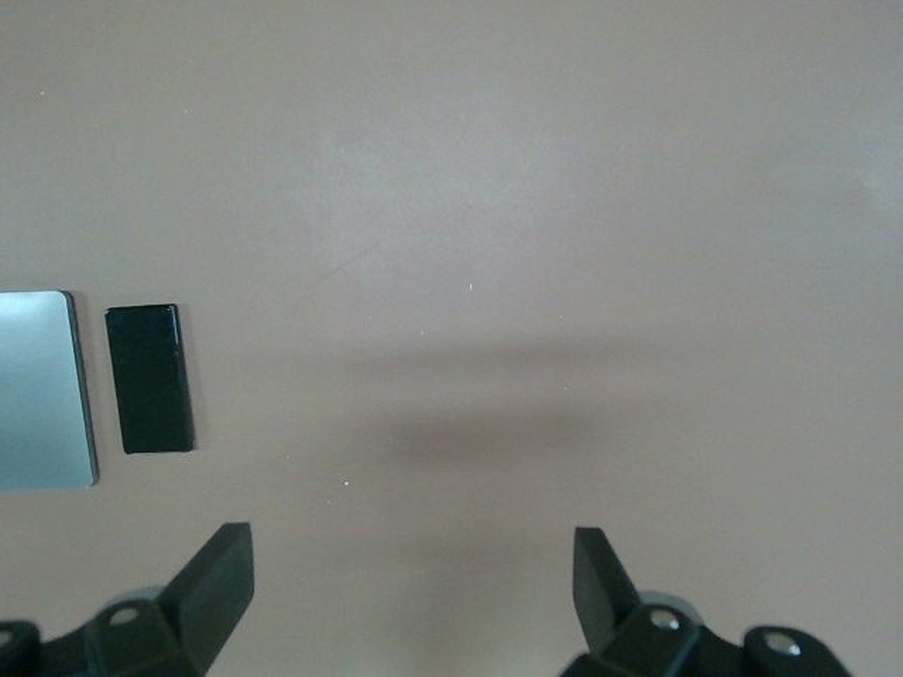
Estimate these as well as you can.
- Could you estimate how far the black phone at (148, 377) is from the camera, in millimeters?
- 564 millimeters.
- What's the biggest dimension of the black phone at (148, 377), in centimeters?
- 15.5 centimeters.
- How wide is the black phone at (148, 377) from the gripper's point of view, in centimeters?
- 7.6 centimeters.
